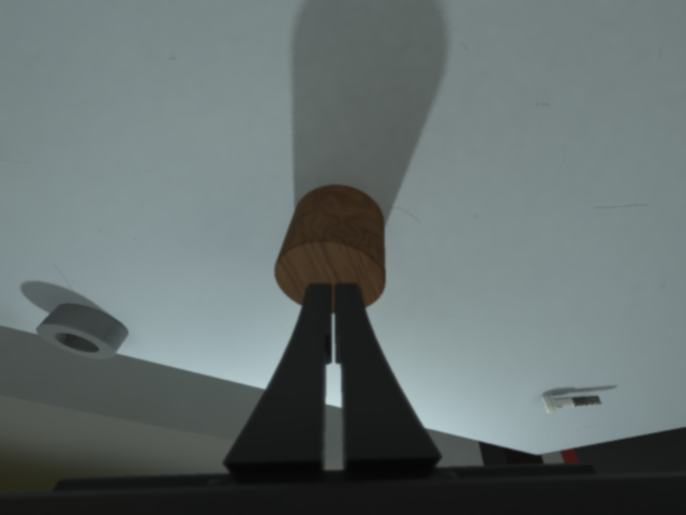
How far is the cylinder at pixel 333,244 from where the picture was taken? Roughly is fine. Tell me briefly. Answer: 99 mm from the camera.
distance camera the bolt at pixel 568,401
Roughly is fine. Tell me briefly. Answer: The bolt at pixel 568,401 sits about 244 mm away.
So how far away from us is the point at 362,115 in this picture? Roughly is fine. Tell me briefly. Answer: Maybe 105 mm.
Give me the range from the camera to the point at 533,92. Roughly is fine. Tell me briefly. Answer: Roughly 95 mm from the viewpoint.
At what distance from the camera does the point at 376,187 appear? Roughly is fine. Tell me briefly. Answer: Around 125 mm.
